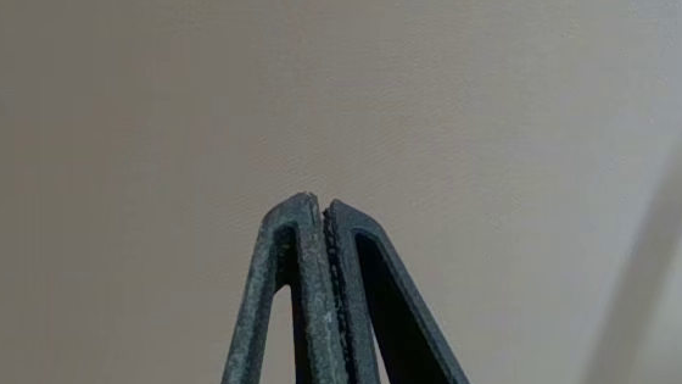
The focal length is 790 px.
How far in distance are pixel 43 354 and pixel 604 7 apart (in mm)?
391

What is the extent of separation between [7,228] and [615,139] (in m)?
0.345

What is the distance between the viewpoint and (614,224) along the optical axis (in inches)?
19.45

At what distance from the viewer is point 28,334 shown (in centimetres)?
49.2

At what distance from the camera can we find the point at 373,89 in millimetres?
418

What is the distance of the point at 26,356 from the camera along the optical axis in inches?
19.85

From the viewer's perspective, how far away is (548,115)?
0.441 metres

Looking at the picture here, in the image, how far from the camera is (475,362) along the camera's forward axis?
0.553 m

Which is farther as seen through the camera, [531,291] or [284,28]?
[531,291]

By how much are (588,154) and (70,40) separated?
11.17 inches

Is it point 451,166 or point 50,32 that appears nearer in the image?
point 50,32

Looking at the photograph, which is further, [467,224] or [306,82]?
[467,224]

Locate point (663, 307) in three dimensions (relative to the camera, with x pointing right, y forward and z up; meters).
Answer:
(0.210, 0.543, -0.077)

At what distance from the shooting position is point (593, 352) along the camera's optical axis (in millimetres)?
563

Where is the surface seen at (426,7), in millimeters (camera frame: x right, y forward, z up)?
(40, 396, 88)

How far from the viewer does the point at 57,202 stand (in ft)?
1.429

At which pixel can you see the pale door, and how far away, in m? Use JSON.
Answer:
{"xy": [77, 107], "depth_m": 0.402}

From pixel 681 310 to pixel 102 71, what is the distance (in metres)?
0.401
